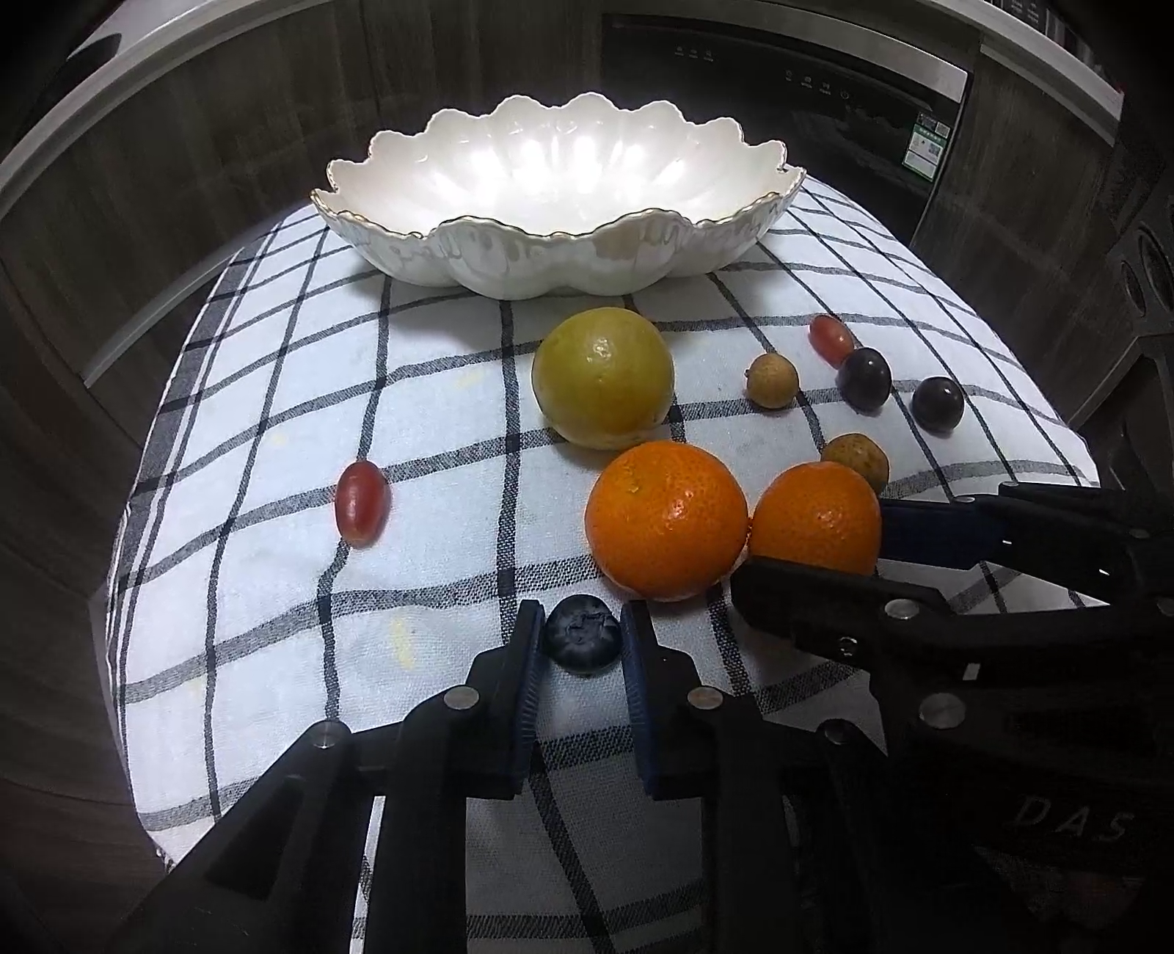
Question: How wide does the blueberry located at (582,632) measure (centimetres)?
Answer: 2.3

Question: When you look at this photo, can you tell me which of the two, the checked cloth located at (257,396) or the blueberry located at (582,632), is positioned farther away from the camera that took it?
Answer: checked cloth

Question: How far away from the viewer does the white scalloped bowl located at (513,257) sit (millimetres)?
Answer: 148

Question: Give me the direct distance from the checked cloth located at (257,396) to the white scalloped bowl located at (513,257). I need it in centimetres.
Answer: 14.7

